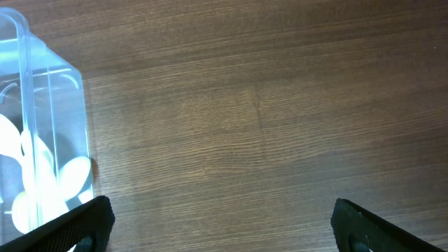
<question>Along the gripper's pointing direction, how far is the fingertip plane from the container located at column 45, row 171? Reply in plain English.</question>
<answer>Roughly 127 mm ahead of the tips.</answer>
<question>left or right to line up w/ the container located at column 45, row 171? Reply in plain English.</question>
<answer>The container located at column 45, row 171? left.</answer>
<question>The white spoon located at column 73, row 173, relative to the gripper: left side or right side? Reply in plain English.</question>
<answer>It's left for the white spoon located at column 73, row 173.</answer>
<question>Estimate how far from the lens the white spoon located at column 73, row 173 is. Reply in plain English.</question>
<answer>Around 253 mm.</answer>
